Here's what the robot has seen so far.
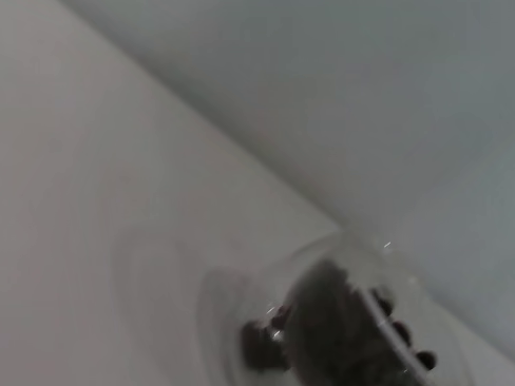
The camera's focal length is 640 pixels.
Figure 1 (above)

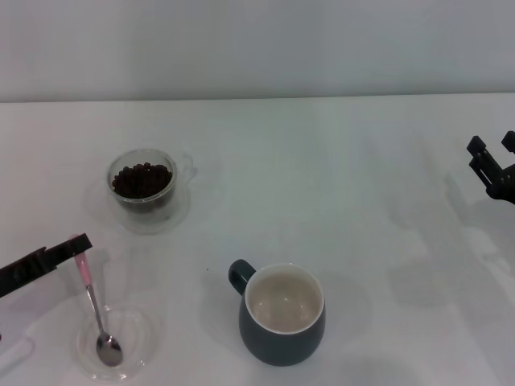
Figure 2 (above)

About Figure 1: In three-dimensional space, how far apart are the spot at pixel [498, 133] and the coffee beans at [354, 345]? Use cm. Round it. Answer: Approximately 34 cm.
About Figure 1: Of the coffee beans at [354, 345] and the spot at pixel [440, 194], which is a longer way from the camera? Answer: The spot at pixel [440, 194].
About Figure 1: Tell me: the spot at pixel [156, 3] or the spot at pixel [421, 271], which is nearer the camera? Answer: The spot at pixel [156, 3].
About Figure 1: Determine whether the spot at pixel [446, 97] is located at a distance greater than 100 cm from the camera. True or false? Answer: False.
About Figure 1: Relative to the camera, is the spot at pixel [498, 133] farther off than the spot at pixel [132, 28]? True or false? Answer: True.
